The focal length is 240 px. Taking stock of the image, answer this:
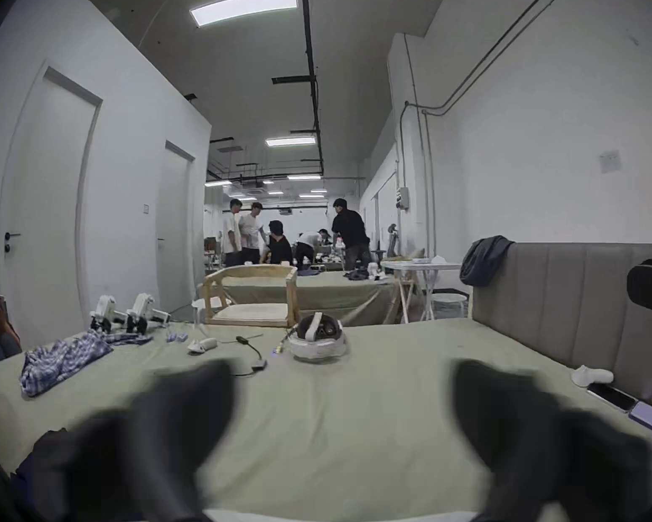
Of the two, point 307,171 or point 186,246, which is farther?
point 307,171

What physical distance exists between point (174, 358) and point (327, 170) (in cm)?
780.5

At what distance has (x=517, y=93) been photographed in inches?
62.22

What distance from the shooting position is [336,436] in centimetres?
39.3

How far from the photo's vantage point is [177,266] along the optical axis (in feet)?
10.28

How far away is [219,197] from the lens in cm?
724.2

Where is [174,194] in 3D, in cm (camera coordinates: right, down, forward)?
(-223.0, -95.9, 299.6)

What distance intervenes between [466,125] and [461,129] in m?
0.16

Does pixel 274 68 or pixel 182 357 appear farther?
pixel 274 68

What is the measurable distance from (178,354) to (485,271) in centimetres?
125.4

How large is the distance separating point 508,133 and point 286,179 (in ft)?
21.68

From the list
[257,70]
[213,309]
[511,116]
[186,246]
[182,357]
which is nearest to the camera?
[182,357]

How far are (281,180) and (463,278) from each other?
7.41 metres

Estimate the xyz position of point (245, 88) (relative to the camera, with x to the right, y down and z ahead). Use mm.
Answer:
(-2181, -4470, 4966)

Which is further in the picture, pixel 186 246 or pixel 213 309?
pixel 186 246

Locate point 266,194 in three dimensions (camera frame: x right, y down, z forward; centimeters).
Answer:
(-197.6, -216.7, 755.3)

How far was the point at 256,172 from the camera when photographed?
302.89 inches

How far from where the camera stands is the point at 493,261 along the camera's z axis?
81.6 centimetres

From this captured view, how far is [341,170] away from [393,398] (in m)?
7.95

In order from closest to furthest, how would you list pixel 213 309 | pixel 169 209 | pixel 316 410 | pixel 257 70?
pixel 316 410 → pixel 213 309 → pixel 169 209 → pixel 257 70

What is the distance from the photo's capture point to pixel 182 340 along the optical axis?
0.87m

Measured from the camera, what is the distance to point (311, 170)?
25.480ft

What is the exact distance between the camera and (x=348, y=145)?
24.780 ft
